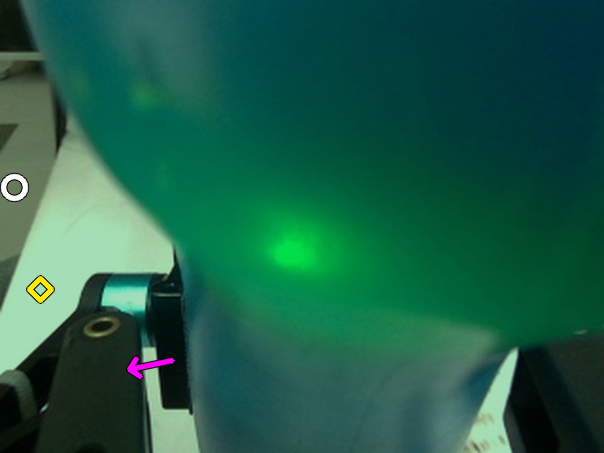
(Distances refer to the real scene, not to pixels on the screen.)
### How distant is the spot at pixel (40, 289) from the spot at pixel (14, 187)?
Approx. 1332 millimeters.

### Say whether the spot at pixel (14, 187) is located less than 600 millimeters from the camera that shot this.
Nope.

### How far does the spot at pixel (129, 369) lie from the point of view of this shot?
Approx. 59 millimeters.

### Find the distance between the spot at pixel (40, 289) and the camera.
Approx. 231 millimeters.

